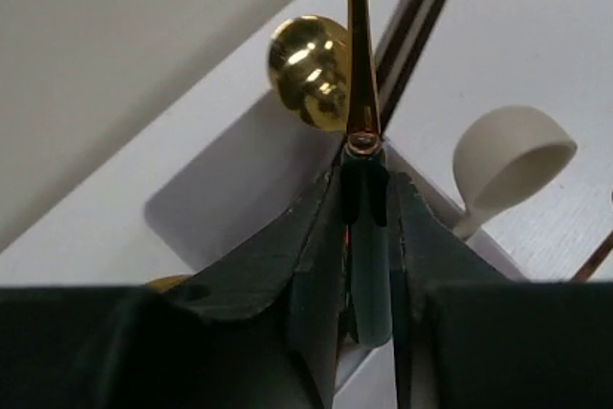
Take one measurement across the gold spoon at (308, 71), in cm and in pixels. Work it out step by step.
True size ≈ 4.1 cm
Opposite edges: (308, 15), (308, 123)
Apparent size = 123 − 15 = 108 px
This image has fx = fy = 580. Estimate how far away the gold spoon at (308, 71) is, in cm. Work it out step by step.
Distance = focal length × true size ÷ apparent size = 580 × 4.1 ÷ 108 = 22.0 cm
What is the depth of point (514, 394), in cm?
3.1
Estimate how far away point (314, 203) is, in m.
0.118
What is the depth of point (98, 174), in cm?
39.7
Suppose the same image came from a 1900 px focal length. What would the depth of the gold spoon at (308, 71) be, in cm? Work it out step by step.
Distance = focal length × true size ÷ apparent size = 1900 × 4.1 ÷ 108 = 72.1 cm
